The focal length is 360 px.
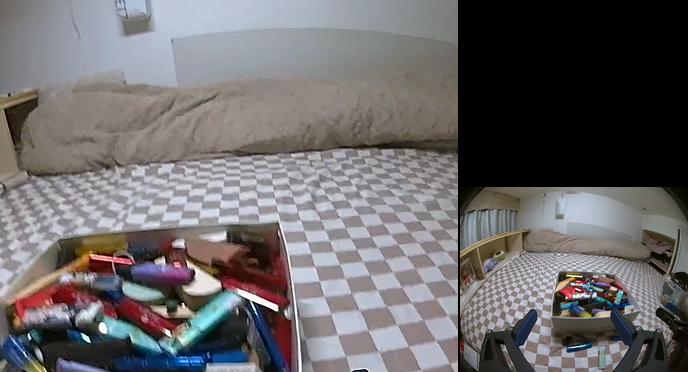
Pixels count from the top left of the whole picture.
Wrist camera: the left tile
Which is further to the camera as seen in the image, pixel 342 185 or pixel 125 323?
pixel 342 185

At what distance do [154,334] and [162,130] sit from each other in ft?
3.044

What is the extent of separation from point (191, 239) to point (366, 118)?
0.797m

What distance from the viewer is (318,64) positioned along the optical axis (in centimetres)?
129.7

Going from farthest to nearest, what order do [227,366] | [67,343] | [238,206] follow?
1. [238,206]
2. [67,343]
3. [227,366]

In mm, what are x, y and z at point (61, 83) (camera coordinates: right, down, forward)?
(-641, -439, 1276)

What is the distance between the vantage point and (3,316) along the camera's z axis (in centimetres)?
31.3

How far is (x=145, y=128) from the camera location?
3.769 feet

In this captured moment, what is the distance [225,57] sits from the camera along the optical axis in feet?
4.317

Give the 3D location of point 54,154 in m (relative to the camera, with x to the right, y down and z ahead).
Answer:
(-0.576, -0.130, 1.104)

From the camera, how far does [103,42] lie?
4.301 ft

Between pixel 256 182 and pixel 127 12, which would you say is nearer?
pixel 256 182

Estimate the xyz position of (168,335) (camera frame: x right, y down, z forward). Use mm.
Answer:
(-47, 117, 261)

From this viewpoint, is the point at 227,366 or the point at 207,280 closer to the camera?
the point at 227,366

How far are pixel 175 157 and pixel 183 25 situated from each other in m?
0.571

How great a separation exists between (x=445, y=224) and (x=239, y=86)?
833 millimetres

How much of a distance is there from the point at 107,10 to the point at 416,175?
1.231 meters

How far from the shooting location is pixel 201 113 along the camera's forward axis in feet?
3.769

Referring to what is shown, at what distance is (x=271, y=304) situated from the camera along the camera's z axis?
299 millimetres

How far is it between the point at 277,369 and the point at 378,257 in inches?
13.44

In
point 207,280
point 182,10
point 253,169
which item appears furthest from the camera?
point 182,10

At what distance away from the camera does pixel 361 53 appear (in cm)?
126.7

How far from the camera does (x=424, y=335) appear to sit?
349 millimetres
